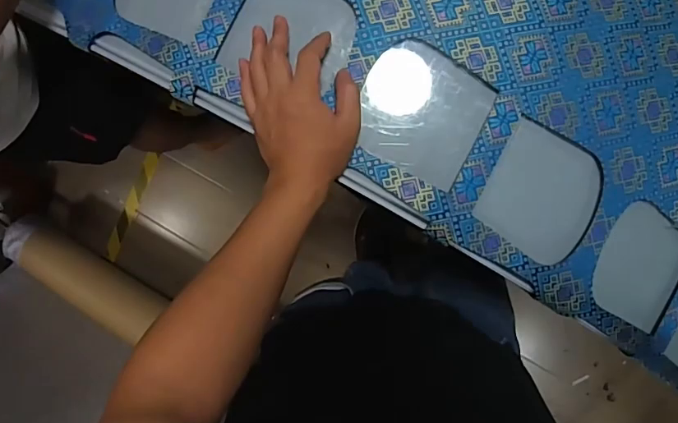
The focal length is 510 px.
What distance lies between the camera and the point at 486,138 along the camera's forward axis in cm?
49.4

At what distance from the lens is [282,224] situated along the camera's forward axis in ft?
1.481

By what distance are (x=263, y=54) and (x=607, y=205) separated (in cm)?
39.3

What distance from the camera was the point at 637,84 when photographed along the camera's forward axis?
0.476 metres

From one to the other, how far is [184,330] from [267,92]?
233 mm

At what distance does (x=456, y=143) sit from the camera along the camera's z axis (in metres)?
0.501

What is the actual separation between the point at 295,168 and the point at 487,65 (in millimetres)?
224

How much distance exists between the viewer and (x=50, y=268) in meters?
1.318

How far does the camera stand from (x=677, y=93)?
1.552 ft

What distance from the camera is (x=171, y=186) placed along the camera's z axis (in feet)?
4.871

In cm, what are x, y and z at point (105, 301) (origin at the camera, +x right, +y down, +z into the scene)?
(-66.0, 26.7, 132.3)

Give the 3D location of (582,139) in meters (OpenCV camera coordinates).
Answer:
(0.262, -0.071, 0.489)

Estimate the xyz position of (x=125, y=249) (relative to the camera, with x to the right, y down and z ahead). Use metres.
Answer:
(-0.671, 0.125, 1.496)

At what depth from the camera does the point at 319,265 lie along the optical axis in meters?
1.467

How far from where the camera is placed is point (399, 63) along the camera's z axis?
1.656 metres
